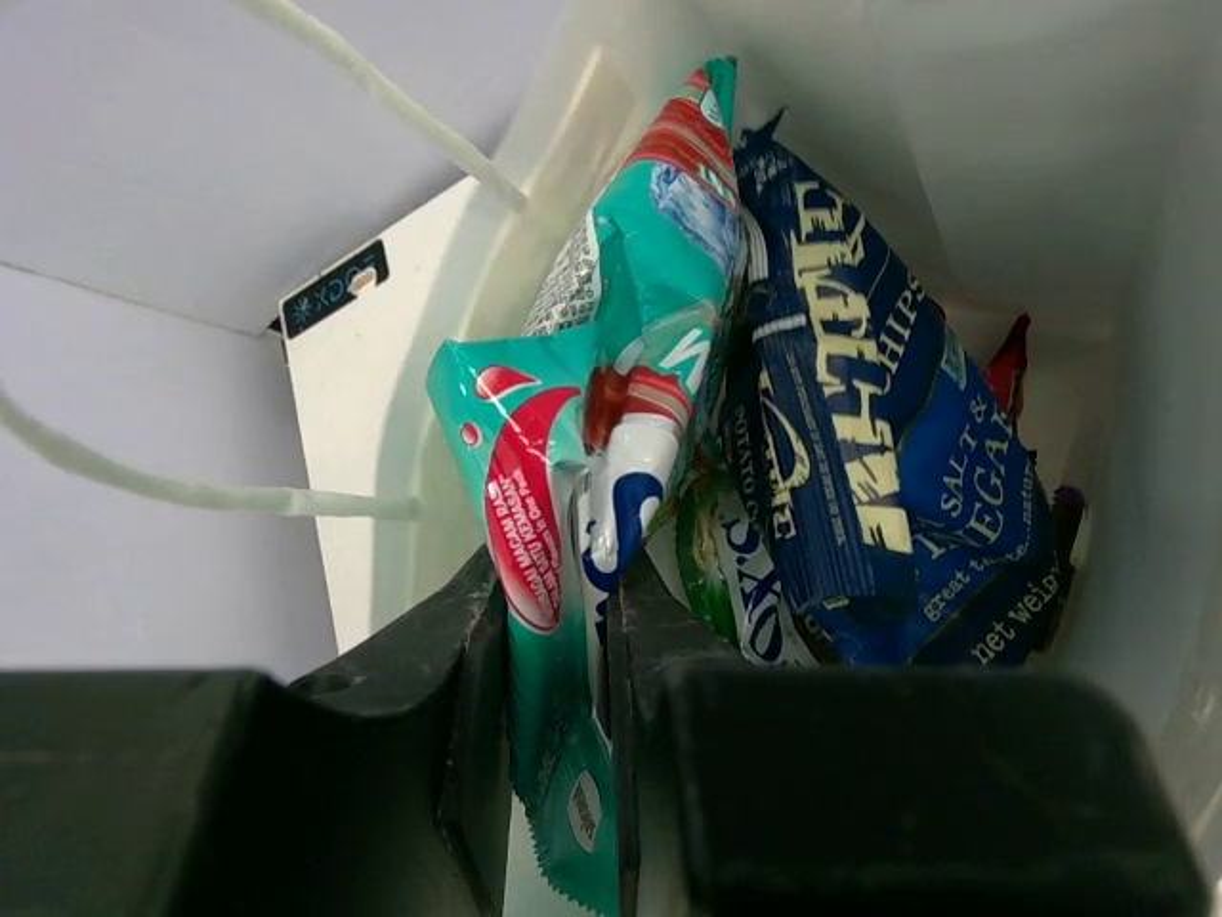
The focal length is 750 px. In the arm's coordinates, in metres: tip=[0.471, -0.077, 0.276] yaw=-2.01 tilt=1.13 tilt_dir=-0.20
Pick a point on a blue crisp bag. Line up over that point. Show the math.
Blue crisp bag: pixel (875, 457)
Where the gripper would land: (752, 574)
Gap right in the picture ≈ 0.052 m
Gap up in the picture ≈ 0.024 m
Picture right, in the arm's axes = (cos(yaw), sin(yaw)) = (cos(-2.01), sin(-2.01)) = (-0.425, -0.905)
Picture up, in the arm's axes = (-sin(yaw), cos(yaw)) = (0.905, -0.425)
Move = gap right * picture right + gap up * picture up = 0.052 * (-0.425, -0.905) + 0.024 * (0.905, -0.425) = (0.000, -0.057) m
New position = tip + move = (0.471, -0.077) + (0.000, -0.057) = (0.471, -0.134) m
Distance to move = sqrt(0.000^2 + (-0.057)^2) = 0.057 m
Lined up already (within 0.02 m)? 0.057 >= 0.02, so no
